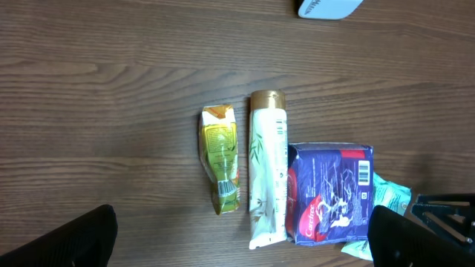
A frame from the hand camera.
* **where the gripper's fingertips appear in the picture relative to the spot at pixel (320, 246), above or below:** above
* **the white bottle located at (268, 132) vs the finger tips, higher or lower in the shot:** higher
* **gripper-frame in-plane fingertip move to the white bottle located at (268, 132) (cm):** right: 4; down: 6
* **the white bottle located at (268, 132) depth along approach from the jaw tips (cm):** 21
